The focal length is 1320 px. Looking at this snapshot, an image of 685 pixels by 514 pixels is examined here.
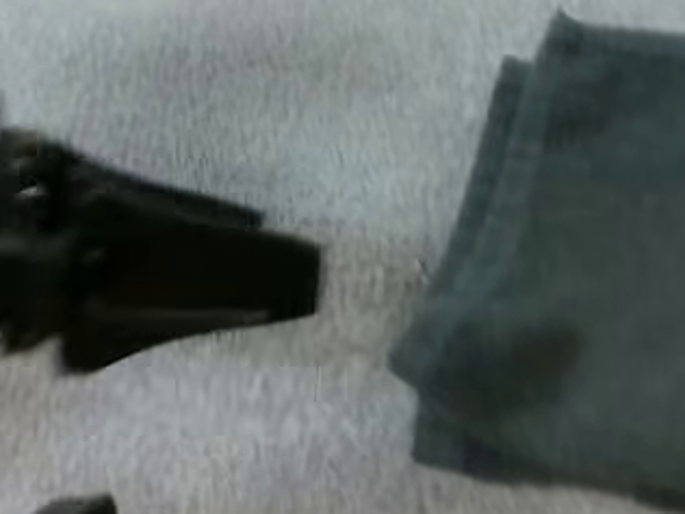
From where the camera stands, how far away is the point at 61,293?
13.41 inches

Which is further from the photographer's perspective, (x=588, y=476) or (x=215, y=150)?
(x=215, y=150)

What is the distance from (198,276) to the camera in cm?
35.9

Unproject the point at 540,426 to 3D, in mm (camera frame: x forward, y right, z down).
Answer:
(425, 64, 55)

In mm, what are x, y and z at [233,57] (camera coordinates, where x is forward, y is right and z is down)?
(537, -43, -80)

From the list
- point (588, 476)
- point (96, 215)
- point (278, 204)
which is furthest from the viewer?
point (278, 204)

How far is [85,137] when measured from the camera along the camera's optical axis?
558 mm

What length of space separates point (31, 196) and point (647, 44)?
22.4 cm

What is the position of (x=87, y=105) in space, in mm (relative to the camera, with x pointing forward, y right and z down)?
(564, -105, -63)

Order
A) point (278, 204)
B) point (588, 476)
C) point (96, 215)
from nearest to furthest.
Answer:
point (96, 215)
point (588, 476)
point (278, 204)

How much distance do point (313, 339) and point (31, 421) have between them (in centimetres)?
12.2

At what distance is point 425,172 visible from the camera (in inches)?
18.85

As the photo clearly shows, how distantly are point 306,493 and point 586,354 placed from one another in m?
0.109

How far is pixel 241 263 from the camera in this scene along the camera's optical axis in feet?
1.197

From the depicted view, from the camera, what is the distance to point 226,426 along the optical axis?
0.481m

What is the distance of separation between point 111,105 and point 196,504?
0.579 ft

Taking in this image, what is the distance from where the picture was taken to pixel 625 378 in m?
0.417

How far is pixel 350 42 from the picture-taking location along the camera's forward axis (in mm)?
514

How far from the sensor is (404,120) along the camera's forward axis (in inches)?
19.30

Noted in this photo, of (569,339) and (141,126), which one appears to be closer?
(569,339)

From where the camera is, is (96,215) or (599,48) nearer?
(96,215)

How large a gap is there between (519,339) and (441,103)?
0.099m

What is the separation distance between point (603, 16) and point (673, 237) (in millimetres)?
91
